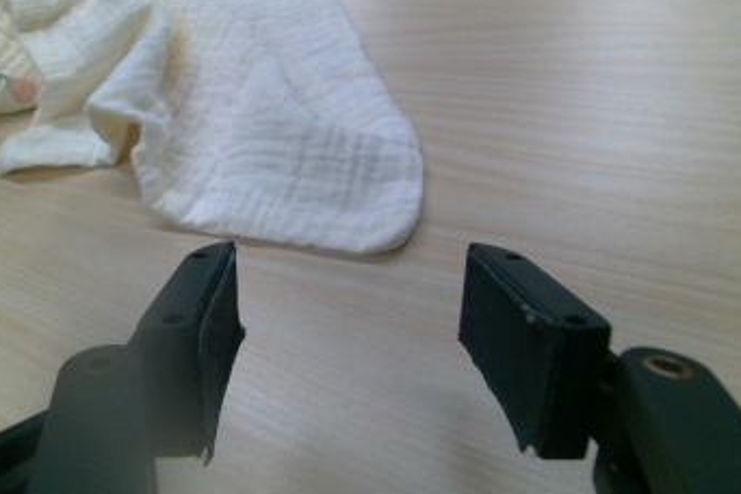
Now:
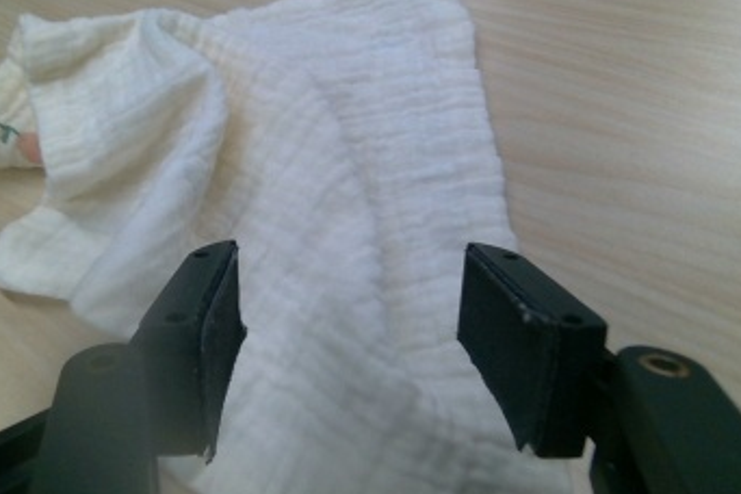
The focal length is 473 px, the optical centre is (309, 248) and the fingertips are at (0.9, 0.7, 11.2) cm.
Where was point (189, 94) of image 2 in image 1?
[141, 20]
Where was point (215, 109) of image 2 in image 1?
[161, 21]
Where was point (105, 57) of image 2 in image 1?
[72, 14]
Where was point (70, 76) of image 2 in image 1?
[48, 28]
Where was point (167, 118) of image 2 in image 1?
[128, 38]
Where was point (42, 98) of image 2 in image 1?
[29, 40]
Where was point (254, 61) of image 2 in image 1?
[183, 1]
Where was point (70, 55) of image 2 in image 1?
[47, 11]
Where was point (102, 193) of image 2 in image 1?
[82, 108]
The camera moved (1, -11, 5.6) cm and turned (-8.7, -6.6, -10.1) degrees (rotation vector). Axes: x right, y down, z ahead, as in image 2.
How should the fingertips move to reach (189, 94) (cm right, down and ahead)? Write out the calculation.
Same point in image 1: (141, 20)
Lens distortion: small
Corrected for the turn = (141, 20) rotated by (8.7, 6.6, 10.1) degrees = (238, -91)
Disparity in y = -91 − 94 = -185 px
Pixels from centre = -91 − 248 = -339 px
Depth = (focal length × move down − pixels from centre × move ahead) ÷ disparity = (473 × (-11) − (-339) × 5.6) ÷ (-185) = (-5203 − (-1898.4)) ÷ (-185) = -3304.6 ÷ (-185) = 17.9 cm
Right of the camera = (x − centre x) × depth ÷ focal length = (189 − 309) × 17.9 ÷ 473 = -4.5 cm
Down from the camera = (y − centre y) × depth ÷ focal length = (94 − 248) × 17.9 ÷ 473 = -5.8 cm
Offset = (right, down, depth) − fingertips = (-4.5, -5.8, 17.9) − (0.9, 0.7, 11.2) = (-5.4, -6.5, 6.7) cm
If I closed now, would that point be between the fingertips? no
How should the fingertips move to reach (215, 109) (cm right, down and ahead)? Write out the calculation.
Same point in image 1: (161, 21)
Lens distortion: small
Corrected for the turn = (161, 21) rotated by (8.7, 6.6, 10.1) degrees = (259, -88)
Disparity in y = -88 − 109 = -197 px
Pixels from centre = -88 − 248 = -336 px
Depth = (focal length × move down − pixels from centre × move ahead) ÷ disparity = (473 × (-11) − (-336) × 5.6) ÷ (-197) = (-5203 − (-1881.6)) ÷ (-197) = -3321.4 ÷ (-197) = 16.9 cm
Right of the camera = (x − centre x) × depth ÷ focal length = (215 − 309) × 16.9 ÷ 473 = -3.4 cm
Down from the camera = (y − centre y) × depth ÷ focal length = (109 − 248) × 16.9 ÷ 473 = -5.0 cm
Offset = (right, down, depth) − fingertips = (-3.4, -5.0, 16.9) − (0.9, 0.7, 11.2) = (-4.3, -5.7, 5.7) cm
If I closed now, would that point be between the fingertips? no
